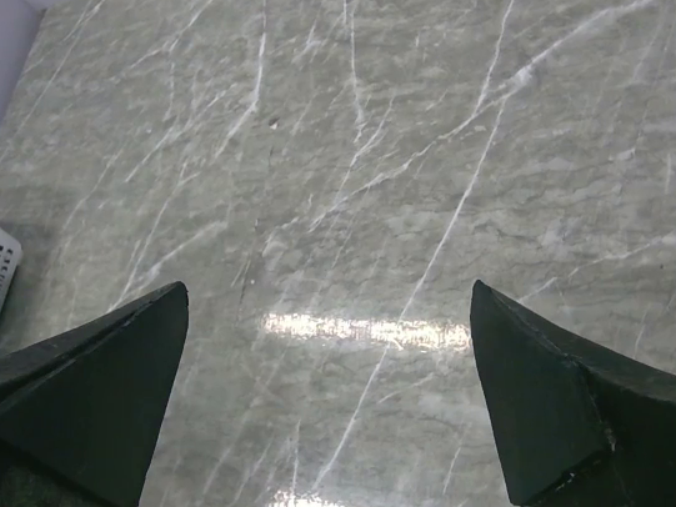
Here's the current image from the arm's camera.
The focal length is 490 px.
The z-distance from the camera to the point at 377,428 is 349 millimetres.
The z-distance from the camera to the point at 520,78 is 384 millimetres.
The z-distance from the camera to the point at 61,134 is 643 millimetres.
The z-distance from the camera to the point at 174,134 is 543 millimetres.
